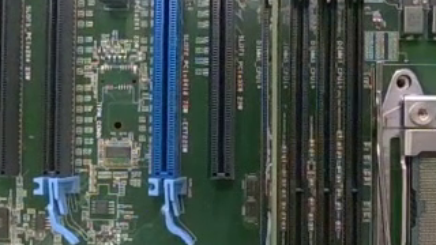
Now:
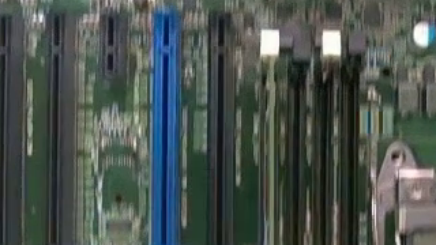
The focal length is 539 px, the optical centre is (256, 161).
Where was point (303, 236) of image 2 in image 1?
[306, 162]
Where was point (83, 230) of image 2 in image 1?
[82, 157]
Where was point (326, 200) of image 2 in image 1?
[330, 126]
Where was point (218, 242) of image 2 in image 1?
[220, 169]
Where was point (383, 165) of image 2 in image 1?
[388, 90]
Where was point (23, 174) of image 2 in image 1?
[21, 98]
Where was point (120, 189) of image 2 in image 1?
[119, 115]
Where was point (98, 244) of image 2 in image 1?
[97, 171]
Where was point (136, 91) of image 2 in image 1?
[137, 16]
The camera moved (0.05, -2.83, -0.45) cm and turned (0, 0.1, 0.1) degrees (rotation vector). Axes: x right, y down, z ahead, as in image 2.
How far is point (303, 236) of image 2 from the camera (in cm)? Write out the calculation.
Same point in image 1: (306, 162)
Lens distortion: small
Without the rotation = (306, 162) rotated by (0, -0.1, -0.1) degrees = (305, 162)
Parallax in y = 162 − 236 = -74 px
Pixels from centre = 162 − 161 = 1 px
Depth = (focal length × move down − pixels from centre × move ahead) ÷ parallax = (539 × (-2.83) − 1 × (-0.45)) ÷ (-74) = (-1525.37 − (-0.45)) ÷ (-74) = -1524.92 ÷ (-74) = 20.6 cm
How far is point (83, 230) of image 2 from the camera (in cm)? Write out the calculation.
Same point in image 1: (82, 157)
Lens distortion: small
Without the rotation = (82, 157) rotated by (0, -0.1, -0.1) degrees = (81, 157)
Parallax in y = 157 − 230 = -73 px
Pixels from centre = 157 − 161 = -4 px
Depth = (focal length × move down − pixels from centre × move ahead) ÷ parallax = (539 × (-2.83) − (-4) × (-0.45)) ÷ (-73) = (-1525.37 − 1.8) ÷ (-73) = -1527.17 ÷ (-73) = 20.9 cm
